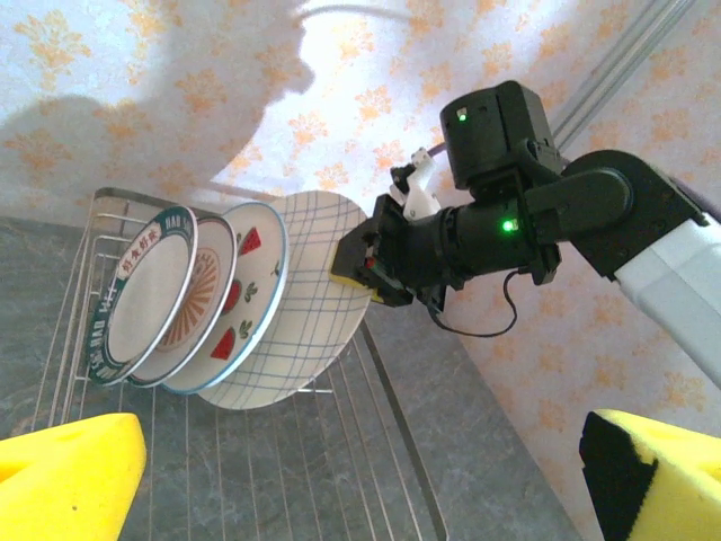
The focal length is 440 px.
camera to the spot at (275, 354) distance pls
About 0.42 meters
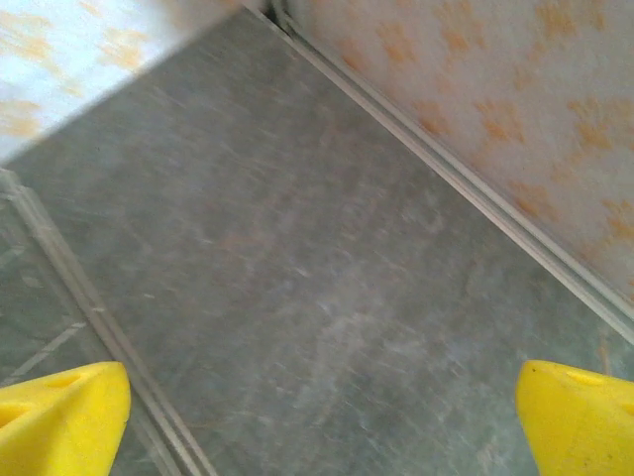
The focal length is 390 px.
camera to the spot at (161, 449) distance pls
About 0.32 meters
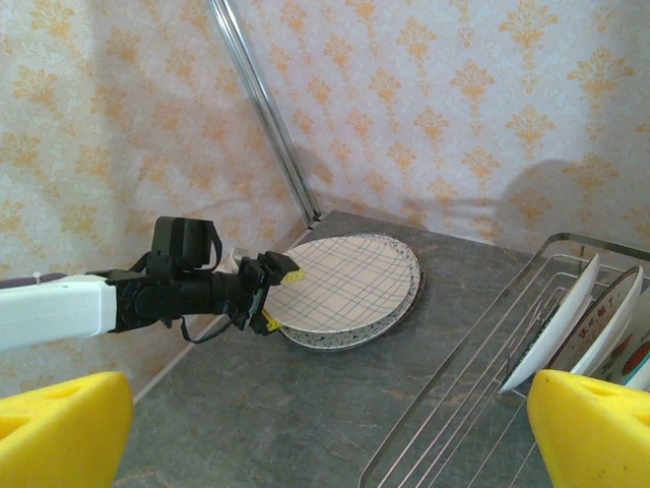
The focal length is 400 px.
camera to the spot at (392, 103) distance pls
About 0.62 meters
